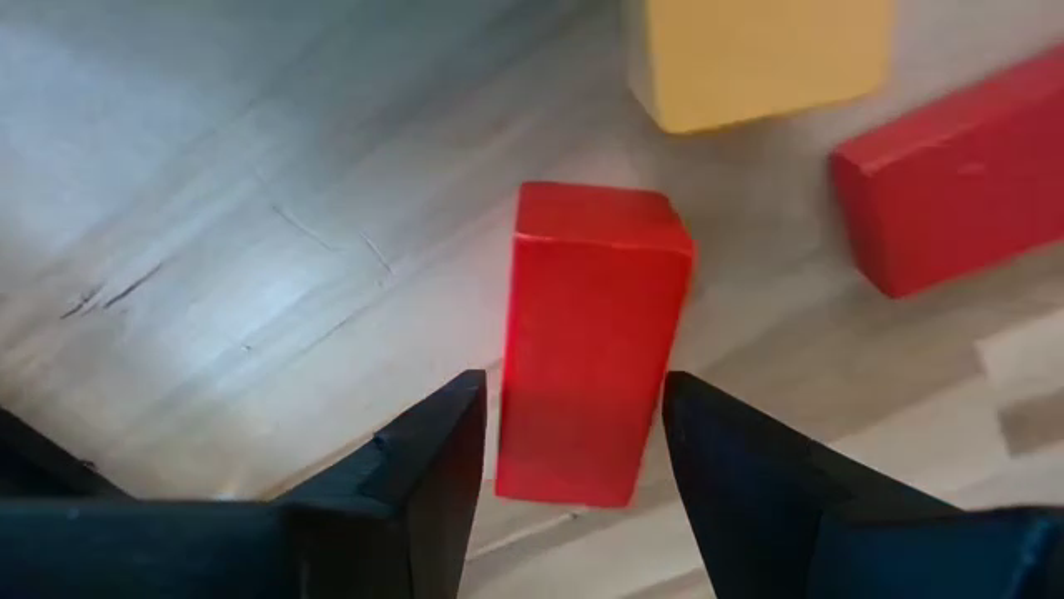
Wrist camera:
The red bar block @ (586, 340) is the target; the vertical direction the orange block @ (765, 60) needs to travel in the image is down.
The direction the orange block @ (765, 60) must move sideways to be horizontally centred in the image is left.
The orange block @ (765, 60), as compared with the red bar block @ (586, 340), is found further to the right in the image.
